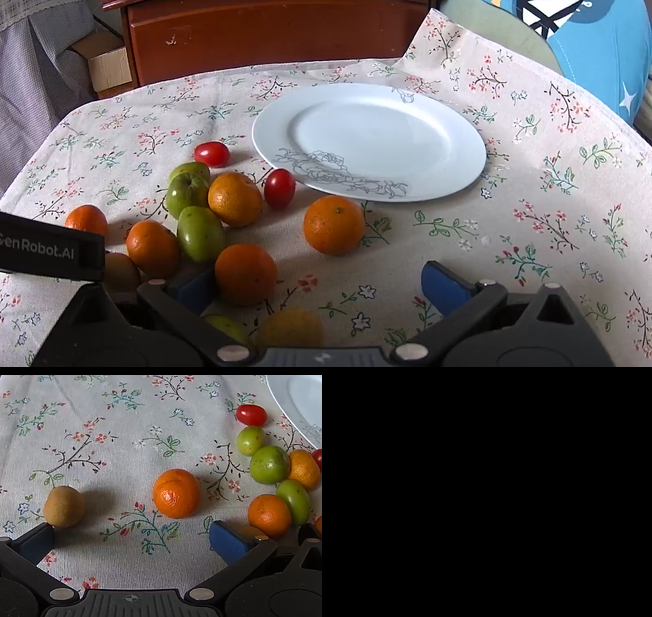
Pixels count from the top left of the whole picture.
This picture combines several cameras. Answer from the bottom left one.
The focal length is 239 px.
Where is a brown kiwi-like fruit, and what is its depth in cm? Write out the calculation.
Pixel: (64, 507)
Endpoints: (56, 527), (74, 488)
Size in pixels = √((74 - 56)² + (527 - 488)²) = 43 px
Actual size ≈ 2.8 cm
Distance from the camera = focal length · actual size / size in pixels = 239 · 2.8 / 43 = 15.6 cm
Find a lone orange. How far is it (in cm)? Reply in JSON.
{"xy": [177, 493], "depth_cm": 14.4}
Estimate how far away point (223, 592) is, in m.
0.059
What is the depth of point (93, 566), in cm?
14.1
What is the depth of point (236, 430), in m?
0.203
